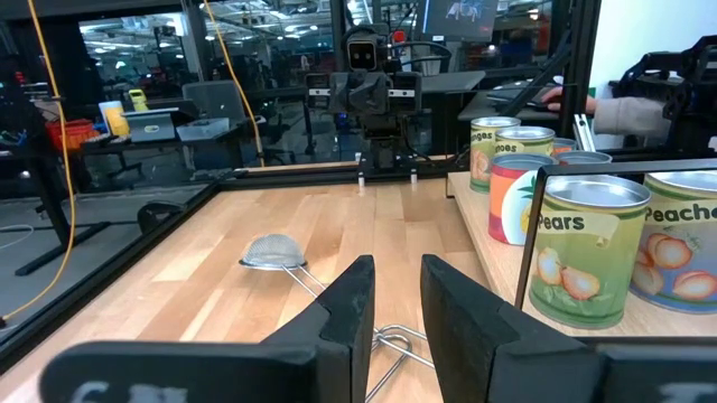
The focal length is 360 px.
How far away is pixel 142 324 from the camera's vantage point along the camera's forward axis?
0.38m

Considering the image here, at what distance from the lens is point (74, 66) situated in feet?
10.74

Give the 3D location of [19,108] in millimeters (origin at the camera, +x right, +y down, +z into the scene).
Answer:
(-1771, -501, 1860)

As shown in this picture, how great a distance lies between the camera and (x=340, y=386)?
0.05 metres

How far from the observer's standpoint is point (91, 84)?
3334mm

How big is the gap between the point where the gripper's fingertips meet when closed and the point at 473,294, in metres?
0.04

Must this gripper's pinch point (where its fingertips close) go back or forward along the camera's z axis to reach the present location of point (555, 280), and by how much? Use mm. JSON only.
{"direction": "forward", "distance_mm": 157}

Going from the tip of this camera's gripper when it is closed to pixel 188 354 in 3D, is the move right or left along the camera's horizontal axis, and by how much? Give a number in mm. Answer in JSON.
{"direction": "left", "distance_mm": 27}

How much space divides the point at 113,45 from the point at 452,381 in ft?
13.76

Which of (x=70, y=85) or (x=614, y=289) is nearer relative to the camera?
(x=614, y=289)

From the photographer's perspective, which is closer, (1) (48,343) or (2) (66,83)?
(1) (48,343)

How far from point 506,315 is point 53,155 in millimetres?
2638

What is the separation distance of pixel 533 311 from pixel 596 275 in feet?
0.19

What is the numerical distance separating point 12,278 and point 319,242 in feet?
9.25

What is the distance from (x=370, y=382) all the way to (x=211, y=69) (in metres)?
3.63

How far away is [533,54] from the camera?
326.2cm

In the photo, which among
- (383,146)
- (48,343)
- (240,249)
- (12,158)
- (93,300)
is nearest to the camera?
(48,343)

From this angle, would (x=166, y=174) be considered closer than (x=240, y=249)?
No

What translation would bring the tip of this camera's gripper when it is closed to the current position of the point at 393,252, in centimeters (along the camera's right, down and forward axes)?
(3.2, 4.4, 37.4)

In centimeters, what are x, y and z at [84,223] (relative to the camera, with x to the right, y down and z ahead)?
(-234.6, 15.7, 303.7)

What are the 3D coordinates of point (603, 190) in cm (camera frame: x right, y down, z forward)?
(16.4, -0.9, 24.4)

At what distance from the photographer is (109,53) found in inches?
129.22

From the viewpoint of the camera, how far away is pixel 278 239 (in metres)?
0.46

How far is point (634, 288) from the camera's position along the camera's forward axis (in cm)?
29.7

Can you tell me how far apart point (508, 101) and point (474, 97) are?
165 millimetres

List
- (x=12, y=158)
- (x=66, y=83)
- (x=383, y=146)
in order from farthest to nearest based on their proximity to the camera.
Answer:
(x=66, y=83), (x=12, y=158), (x=383, y=146)

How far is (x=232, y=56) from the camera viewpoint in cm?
339.3
